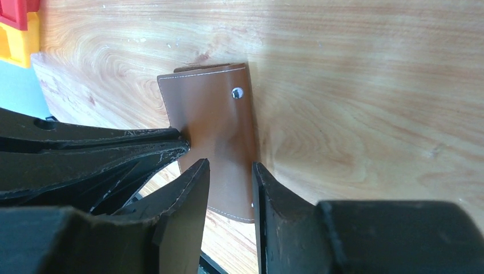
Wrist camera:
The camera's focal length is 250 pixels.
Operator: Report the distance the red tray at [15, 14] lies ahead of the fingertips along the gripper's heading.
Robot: 10.4 in from the fingertips.
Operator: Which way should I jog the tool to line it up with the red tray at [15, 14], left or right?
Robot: Left, judging by the image.
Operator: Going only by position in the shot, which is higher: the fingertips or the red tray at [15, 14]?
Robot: The red tray at [15, 14] is higher in the shot.
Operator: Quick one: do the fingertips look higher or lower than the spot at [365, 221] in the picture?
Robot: In the picture, the fingertips appear higher than the spot at [365, 221].
